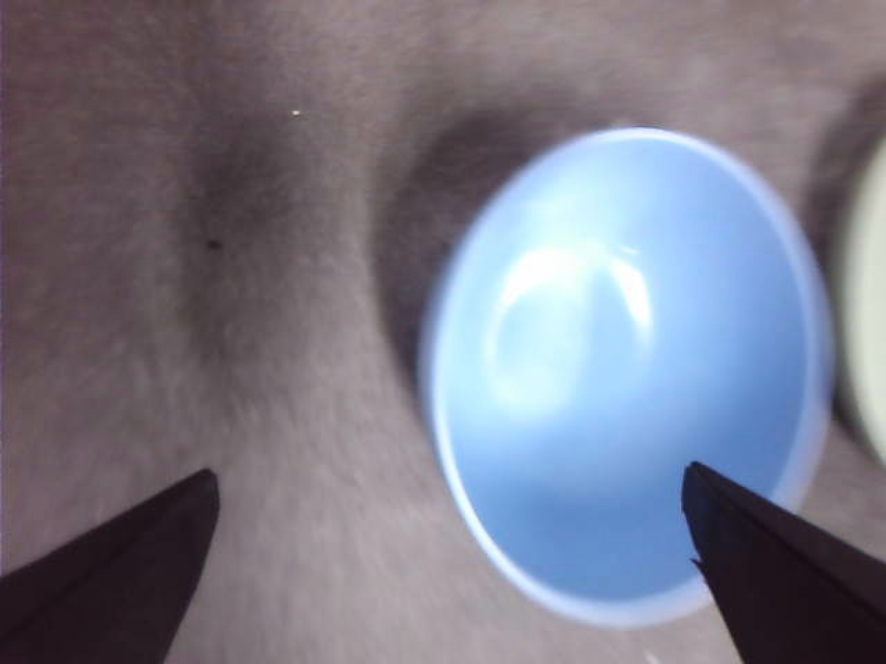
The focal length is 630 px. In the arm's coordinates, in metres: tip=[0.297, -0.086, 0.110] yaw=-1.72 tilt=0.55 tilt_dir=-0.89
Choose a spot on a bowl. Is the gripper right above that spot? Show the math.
Bowl: at (623, 360)
Spot straight below the gripper: (355, 433)
Gap right in the image ≈ 0.102 m
Gap up in the image ≈ 0.023 m
Image right, in the arm's axes = (cos(yaw), sin(yaw)) = (cos(-1.72), sin(-1.72)) = (-0.149, -0.989)
Image up, in the arm's axes = (-sin(yaw), cos(yaw)) = (0.989, -0.149)
Move = gap right · image right + gap up · image up = 0.102 · (-0.149, -0.989) + 0.023 · (0.989, -0.149) = (0.008, -0.104) m
New position = tip + move = (0.297, -0.086) + (0.008, -0.104) = (0.305, -0.190) m
Length of the move = √(0.008² + (-0.104)²) = 0.104 m
Lined up (within 0.02 m)? 0.104 ≥ 0.02, so no
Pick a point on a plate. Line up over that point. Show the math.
Plate: at (865, 318)
Spot straight below the gripper: (355, 433)
Gap right in the image ≈ 0.221 m
Gap up in the image ≈ 0.040 m
Image right, in the arm's axes = (cos(yaw), sin(yaw)) = (cos(-1.72), sin(-1.72)) = (-0.149, -0.989)
Image up, in the arm's axes = (-sin(yaw), cos(yaw)) = (0.989, -0.149)
Move = gap right · image right + gap up · image up = 0.221 · (-0.149, -0.989) + 0.040 · (0.989, -0.149) = (0.007, -0.225) m
New position = tip + move = (0.297, -0.086) + (0.007, -0.225) = (0.304, -0.311) m
Length of the move = √(0.007² + (-0.225)²) = 0.225 m
Already lined up (within 0.02 m)? 0.225 ≥ 0.02, so no
